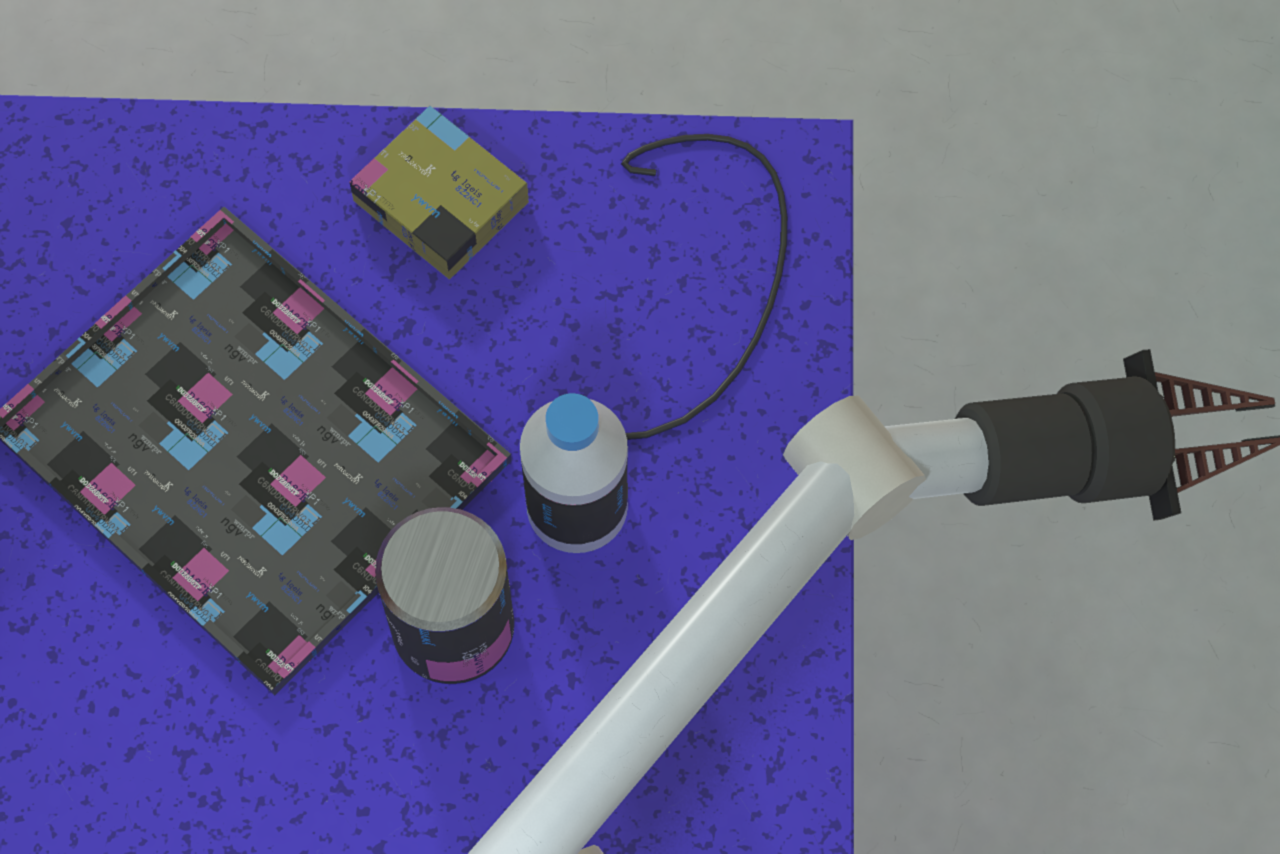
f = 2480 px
<question>Is the point at column 1153, row 430 more distant from the camera than 0.76 m? Write 1 for yes and 0 for no.</question>
<answer>1</answer>
<question>How far does the camera sit from the tray near column 246, row 445 in m?</question>
<answer>1.54 m</answer>
<question>What's the spatial distance between the tray near column 246, row 445 and the point at column 210, row 300 in m?</question>
<answer>0.10 m</answer>
<question>Quick one: depth of the bottle near column 575, row 473 in m?</question>
<answer>1.42 m</answer>
<question>Depth reading at the can near column 446, row 595 in m?</question>
<answer>1.39 m</answer>
<question>how far away is the point at column 679, row 466 from the camera in this shot
Measure in m.</question>
<answer>1.54 m</answer>
<question>How far does the point at column 332, row 349 lie from the point of view of this shot in m?</question>
<answer>1.56 m</answer>
<question>Work out how far the point at column 1263, row 133 is from the camera's viewpoint. Measure in m.</question>
<answer>2.62 m</answer>
